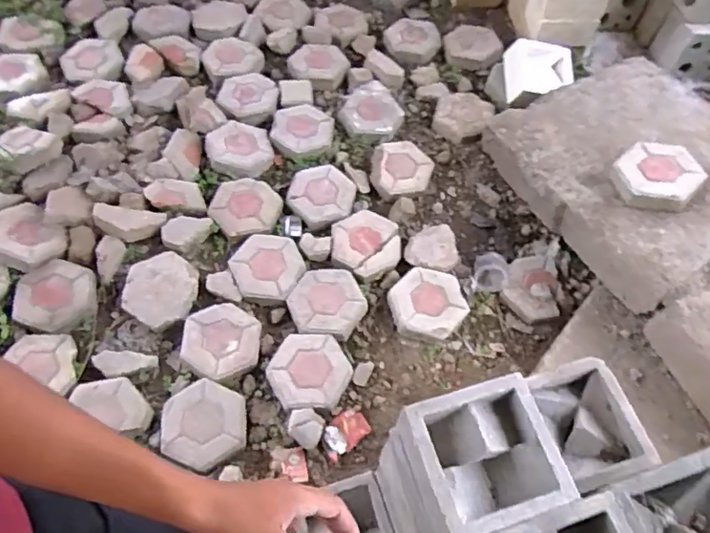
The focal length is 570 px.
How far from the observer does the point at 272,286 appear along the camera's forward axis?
62.22 inches

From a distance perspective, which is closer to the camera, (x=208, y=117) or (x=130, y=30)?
(x=208, y=117)

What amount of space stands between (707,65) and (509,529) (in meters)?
2.067

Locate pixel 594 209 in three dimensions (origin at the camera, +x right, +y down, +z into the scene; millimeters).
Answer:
(650, -155, 1556)

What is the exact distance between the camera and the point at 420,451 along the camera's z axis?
86.4cm

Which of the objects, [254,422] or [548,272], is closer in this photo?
[254,422]

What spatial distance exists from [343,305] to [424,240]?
31.1 centimetres

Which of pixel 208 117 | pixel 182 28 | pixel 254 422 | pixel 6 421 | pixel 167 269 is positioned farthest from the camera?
pixel 182 28

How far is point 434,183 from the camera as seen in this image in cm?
183.9

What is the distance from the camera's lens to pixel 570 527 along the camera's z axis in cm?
82.9

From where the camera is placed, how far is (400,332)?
158.0 centimetres

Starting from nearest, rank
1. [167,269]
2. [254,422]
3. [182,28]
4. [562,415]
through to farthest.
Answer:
1. [562,415]
2. [254,422]
3. [167,269]
4. [182,28]

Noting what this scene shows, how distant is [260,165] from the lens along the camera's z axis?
5.826ft

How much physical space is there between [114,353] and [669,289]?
1.380 metres

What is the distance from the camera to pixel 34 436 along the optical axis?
449mm

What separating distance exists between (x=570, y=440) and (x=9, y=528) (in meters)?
0.863

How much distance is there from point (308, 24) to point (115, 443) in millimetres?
1912

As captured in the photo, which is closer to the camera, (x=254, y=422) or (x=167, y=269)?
(x=254, y=422)

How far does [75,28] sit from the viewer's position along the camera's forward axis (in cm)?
194.2

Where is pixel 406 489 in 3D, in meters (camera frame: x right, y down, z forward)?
(0.089, 0.388, 1.008)

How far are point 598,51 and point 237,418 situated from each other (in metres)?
2.014

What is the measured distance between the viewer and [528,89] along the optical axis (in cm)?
205.5

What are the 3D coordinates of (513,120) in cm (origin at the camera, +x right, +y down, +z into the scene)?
(49.1, -45.0, 175.7)
